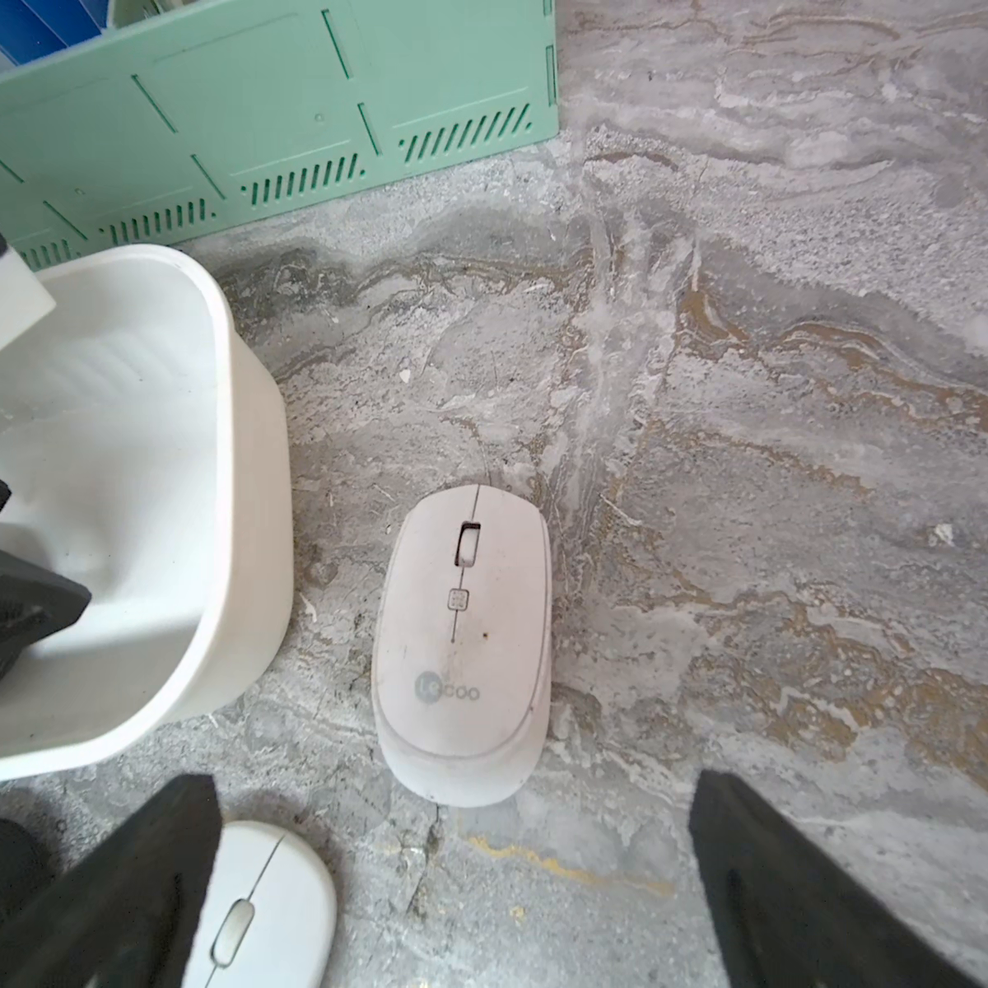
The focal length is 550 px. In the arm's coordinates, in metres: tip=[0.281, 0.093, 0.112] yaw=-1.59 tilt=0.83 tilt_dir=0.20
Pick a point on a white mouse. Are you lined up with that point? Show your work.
White mouse: at (460, 667)
Going straight down, the gripper lands at: (524, 756)
Offset right in the image ≈ -0.017 m
Offset up in the image ≈ 0.025 m
Image right, in the arm's axes = (cos(yaw), sin(yaw)) = (cos(-1.59), sin(-1.59)) = (-0.019, -1.000)
Image up, in the arm's axes = (-sin(yaw), cos(yaw)) = (1.000, -0.019)
Move = offset right × image right + offset up × image up = -0.017 × (-0.019, -1.000) + 0.025 × (1.000, -0.019) = (0.025, 0.017) m
Target = tip + move = (0.281, 0.093) + (0.025, 0.017) = (0.306, 0.110) m
Distance to move = √(0.025² + 0.017²) = 0.030 m
Lined up (within 0.02 m)? 0.030 ≥ 0.02, so no
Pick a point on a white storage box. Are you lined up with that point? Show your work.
White storage box: at (125, 420)
Going straight down, the gripper lands at: (524, 756)
Offset right in the image ≈ -0.190 m
Offset up in the image ≈ 0.133 m
Image right, in the arm's axes = (cos(yaw), sin(yaw)) = (cos(-1.59), sin(-1.59)) = (-0.019, -1.000)
Image up, in the arm's axes = (-sin(yaw), cos(yaw)) = (1.000, -0.019)
Move = offset right × image right + offset up × image up = -0.190 × (-0.019, -1.000) + 0.133 × (1.000, -0.019) = (0.137, 0.187) m
Target = tip + move = (0.281, 0.093) + (0.137, 0.187) = (0.418, 0.280) m
Distance to move = √(0.137² + 0.187²) = 0.232 m
Lined up (within 0.02 m)? 0.232 ≥ 0.02, so no
